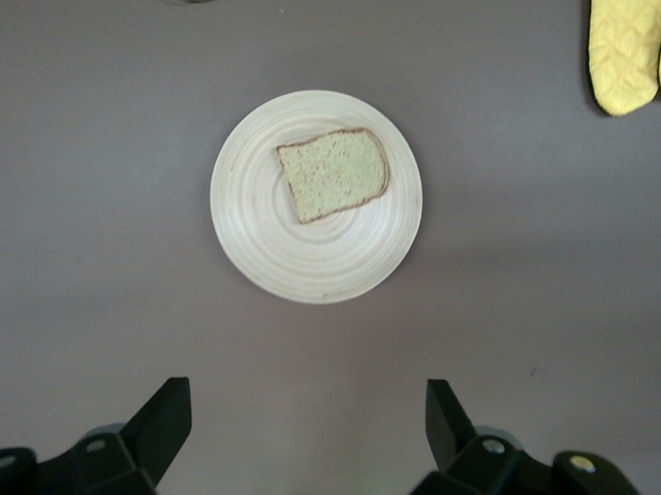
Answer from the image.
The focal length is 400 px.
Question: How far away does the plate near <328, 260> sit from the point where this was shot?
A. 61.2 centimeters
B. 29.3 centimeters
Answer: A

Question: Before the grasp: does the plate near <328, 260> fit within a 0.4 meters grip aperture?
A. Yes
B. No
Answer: A

